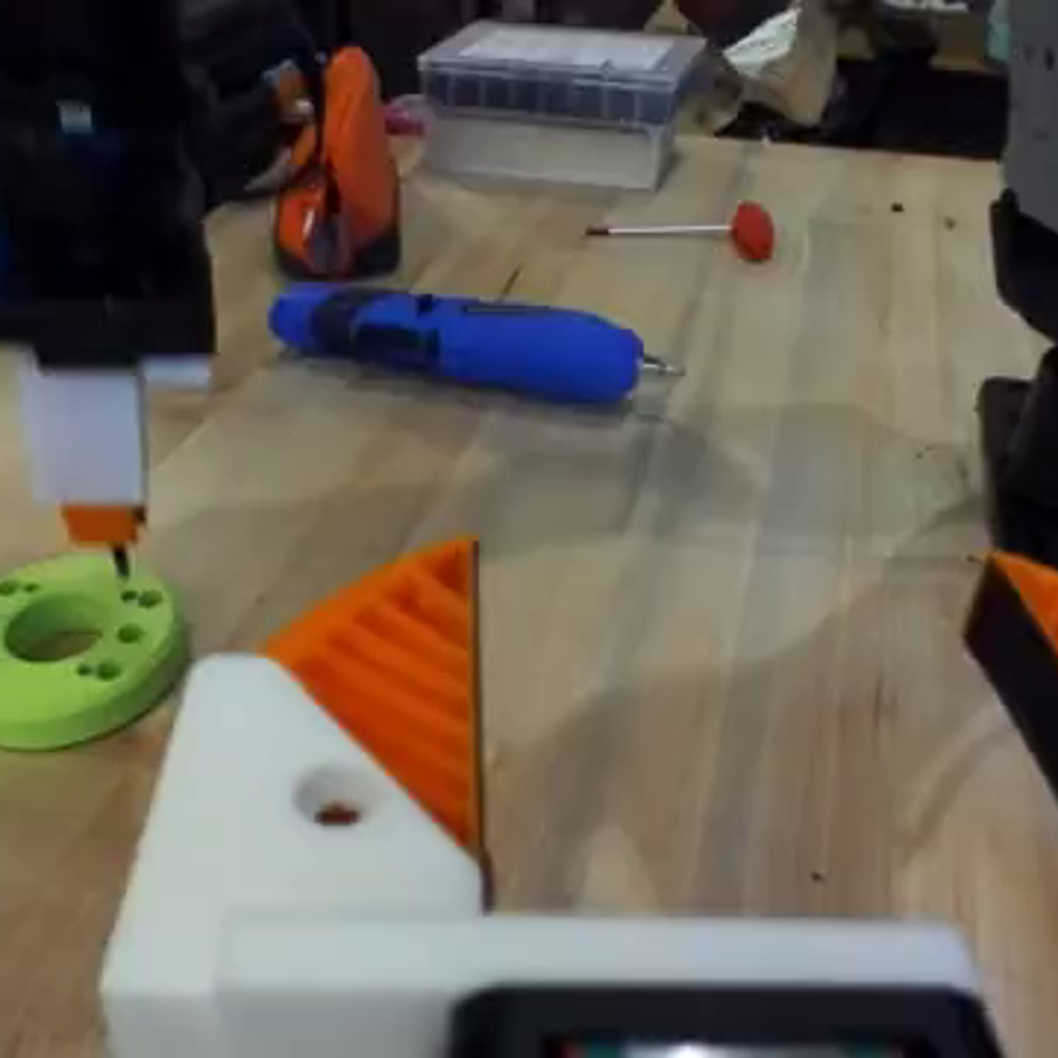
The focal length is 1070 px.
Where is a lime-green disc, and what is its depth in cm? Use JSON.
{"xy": [57, 659], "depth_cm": 40.9}
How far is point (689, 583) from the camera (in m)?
0.45
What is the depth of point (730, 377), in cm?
58.4
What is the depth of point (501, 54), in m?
0.80
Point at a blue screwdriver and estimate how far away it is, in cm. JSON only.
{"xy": [553, 354], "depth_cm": 53.6}
